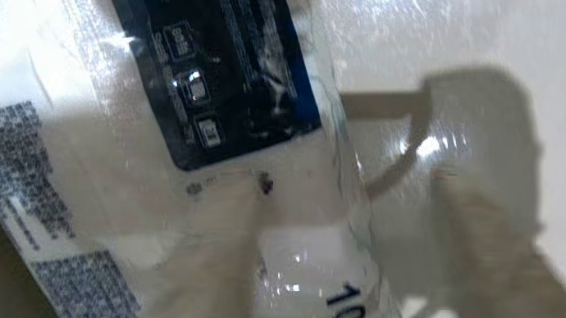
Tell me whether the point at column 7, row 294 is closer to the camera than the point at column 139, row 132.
no
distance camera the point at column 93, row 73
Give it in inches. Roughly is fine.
From where the picture was taken, the point at column 93, row 73 is about 5 inches away.
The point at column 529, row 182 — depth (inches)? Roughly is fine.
The point at column 529, row 182 appears at a camera distance of 7 inches.
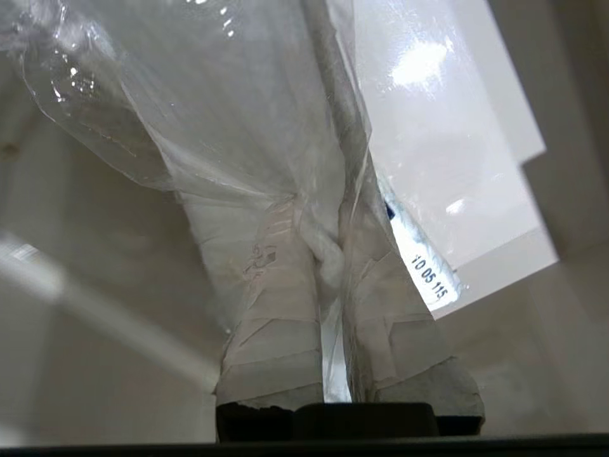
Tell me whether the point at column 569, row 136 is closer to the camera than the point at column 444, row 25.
no
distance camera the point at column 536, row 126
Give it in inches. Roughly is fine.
From where the picture was taken, the point at column 536, row 126 is about 12 inches away.
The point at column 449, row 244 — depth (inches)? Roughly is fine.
The point at column 449, row 244 appears at a camera distance of 14 inches.
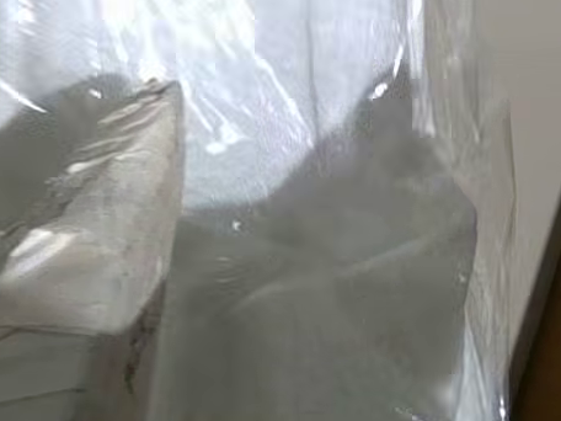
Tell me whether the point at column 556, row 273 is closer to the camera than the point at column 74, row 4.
no
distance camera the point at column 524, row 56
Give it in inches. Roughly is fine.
From where the picture was taken, the point at column 524, row 56 is about 8 inches away.
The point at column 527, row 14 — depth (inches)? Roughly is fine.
The point at column 527, row 14 appears at a camera distance of 8 inches.
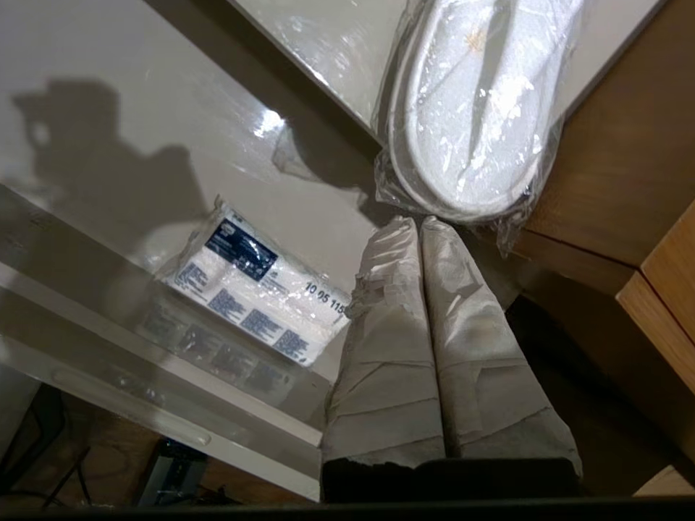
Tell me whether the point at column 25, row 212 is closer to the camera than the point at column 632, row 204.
no
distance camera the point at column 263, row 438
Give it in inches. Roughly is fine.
From where the picture was taken, the point at column 263, row 438 is about 16 inches away.
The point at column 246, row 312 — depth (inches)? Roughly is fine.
The point at column 246, row 312 appears at a camera distance of 21 inches.
